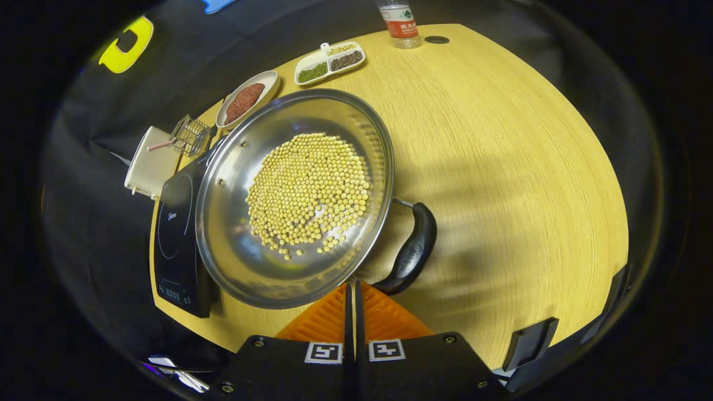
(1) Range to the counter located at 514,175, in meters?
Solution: approx. 0.193 m
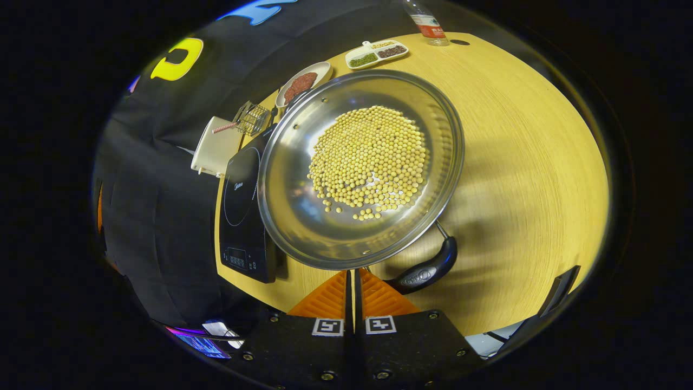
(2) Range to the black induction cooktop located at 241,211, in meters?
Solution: approx. 0.317 m
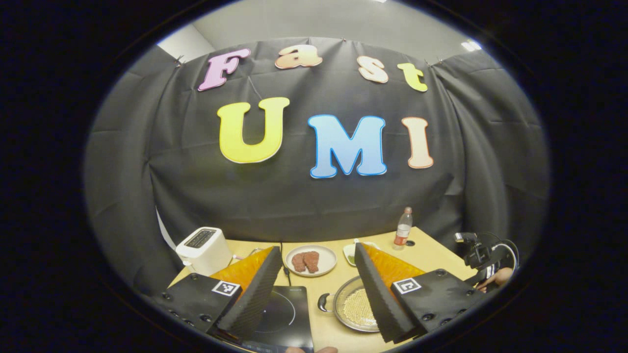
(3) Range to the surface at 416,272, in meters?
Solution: approx. 0.071 m
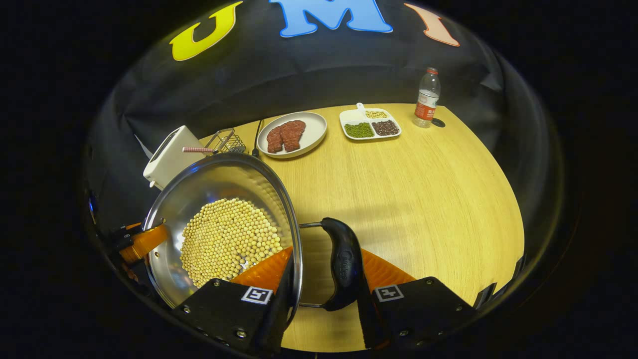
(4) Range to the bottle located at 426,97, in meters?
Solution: approx. 0.310 m
